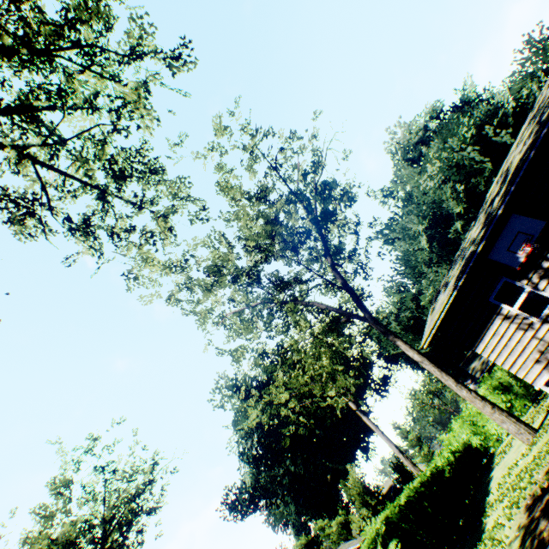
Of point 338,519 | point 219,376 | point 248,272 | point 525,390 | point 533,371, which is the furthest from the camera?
point 338,519

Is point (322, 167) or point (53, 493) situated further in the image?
point (53, 493)

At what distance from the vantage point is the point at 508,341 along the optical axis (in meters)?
10.2

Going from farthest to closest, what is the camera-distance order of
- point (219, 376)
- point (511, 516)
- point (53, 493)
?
point (219, 376), point (53, 493), point (511, 516)

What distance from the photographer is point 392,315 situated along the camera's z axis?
57.6 metres

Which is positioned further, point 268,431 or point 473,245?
point 268,431

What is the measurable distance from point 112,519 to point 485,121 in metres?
59.6

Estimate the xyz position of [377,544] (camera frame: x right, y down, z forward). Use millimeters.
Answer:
(3224, 8415, 8562)

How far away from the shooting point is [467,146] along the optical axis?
89.7 ft

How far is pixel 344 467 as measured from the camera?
39.0 meters

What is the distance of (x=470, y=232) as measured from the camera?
13789 mm

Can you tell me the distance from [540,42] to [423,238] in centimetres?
2159

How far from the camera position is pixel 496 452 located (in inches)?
802

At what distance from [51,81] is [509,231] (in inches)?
585

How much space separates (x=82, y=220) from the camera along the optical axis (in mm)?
11867

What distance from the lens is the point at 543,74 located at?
28.3m

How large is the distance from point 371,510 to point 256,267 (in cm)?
1475

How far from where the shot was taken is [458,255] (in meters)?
14.4

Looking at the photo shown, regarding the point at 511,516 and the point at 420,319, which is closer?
the point at 511,516

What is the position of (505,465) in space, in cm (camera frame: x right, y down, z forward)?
(1136, 938, 1349)

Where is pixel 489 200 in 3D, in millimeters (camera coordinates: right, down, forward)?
(9791, -3381, 12508)

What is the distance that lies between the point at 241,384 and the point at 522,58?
51395 mm

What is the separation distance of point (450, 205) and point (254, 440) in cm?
3600
